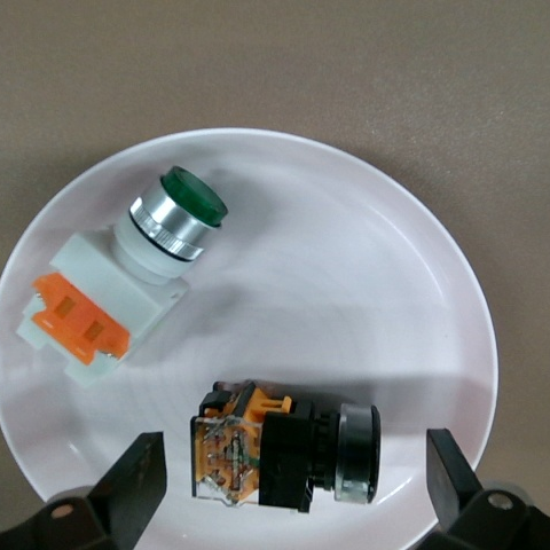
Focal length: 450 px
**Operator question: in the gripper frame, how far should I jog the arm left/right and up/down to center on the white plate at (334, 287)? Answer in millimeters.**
right by 14 / up by 55

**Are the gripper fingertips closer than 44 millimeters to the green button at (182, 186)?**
No.

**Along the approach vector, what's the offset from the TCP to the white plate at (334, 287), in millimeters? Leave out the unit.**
8

